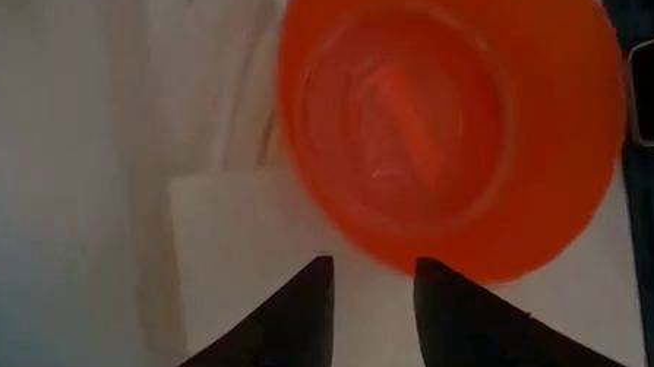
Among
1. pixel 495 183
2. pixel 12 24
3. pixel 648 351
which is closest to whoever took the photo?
pixel 12 24

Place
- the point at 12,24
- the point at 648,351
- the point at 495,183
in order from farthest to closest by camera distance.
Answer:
the point at 648,351, the point at 495,183, the point at 12,24

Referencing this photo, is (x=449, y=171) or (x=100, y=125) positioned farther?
(x=449, y=171)

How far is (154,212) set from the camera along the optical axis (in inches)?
6.28

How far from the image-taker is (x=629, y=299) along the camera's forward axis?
0.21 metres

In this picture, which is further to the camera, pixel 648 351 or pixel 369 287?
pixel 648 351

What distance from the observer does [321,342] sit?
0.263 feet

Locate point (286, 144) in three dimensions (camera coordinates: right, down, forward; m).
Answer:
(-0.014, -0.014, 0.170)

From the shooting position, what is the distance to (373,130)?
176 millimetres

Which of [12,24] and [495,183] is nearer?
[12,24]

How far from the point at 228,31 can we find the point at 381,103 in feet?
0.20

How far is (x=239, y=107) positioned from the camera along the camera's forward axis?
169mm

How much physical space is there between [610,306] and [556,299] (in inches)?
1.17

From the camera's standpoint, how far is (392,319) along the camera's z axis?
18.0 cm

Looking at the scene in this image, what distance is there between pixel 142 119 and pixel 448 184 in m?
0.11

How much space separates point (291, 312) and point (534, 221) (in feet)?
0.40

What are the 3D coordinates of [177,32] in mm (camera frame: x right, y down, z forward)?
(-51, -52, 166)

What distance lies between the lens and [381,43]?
0.18 m

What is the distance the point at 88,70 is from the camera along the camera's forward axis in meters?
0.16

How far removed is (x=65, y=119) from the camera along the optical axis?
6.07 inches

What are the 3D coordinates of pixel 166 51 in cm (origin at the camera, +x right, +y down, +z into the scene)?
(-5.5, -4.5, 16.4)

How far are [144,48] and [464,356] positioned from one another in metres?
0.14

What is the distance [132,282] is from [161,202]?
0.092ft
